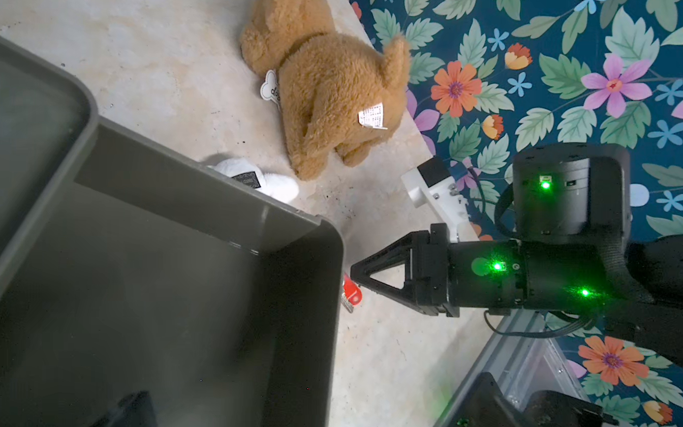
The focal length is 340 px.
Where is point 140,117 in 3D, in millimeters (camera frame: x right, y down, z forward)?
(-205, -91, 333)

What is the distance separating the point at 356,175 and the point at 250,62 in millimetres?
197

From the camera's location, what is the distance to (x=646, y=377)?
0.589 meters

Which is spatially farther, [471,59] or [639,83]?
[471,59]

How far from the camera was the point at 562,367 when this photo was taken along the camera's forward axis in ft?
2.108

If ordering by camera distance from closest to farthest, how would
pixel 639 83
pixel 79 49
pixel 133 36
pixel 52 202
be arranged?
pixel 52 202
pixel 79 49
pixel 133 36
pixel 639 83

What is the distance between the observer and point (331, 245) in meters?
0.171

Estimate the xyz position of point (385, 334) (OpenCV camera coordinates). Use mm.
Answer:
(53, 140, 423)

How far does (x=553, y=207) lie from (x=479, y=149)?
42.2 centimetres

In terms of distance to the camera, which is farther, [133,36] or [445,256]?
[133,36]

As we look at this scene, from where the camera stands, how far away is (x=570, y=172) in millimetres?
232

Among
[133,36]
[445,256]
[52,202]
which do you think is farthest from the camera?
[133,36]

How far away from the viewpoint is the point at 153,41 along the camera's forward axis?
1.216ft

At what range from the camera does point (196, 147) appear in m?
0.358

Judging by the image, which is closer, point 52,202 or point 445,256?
point 52,202

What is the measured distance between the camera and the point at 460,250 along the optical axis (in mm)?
288

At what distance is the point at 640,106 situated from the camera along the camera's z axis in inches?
19.24

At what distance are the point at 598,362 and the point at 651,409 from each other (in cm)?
9.2

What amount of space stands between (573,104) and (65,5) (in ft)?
2.159

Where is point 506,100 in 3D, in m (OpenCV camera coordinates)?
(0.272, -0.175, 0.587)

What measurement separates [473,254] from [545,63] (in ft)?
1.324

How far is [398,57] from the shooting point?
0.334 meters

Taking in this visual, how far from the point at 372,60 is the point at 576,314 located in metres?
0.274
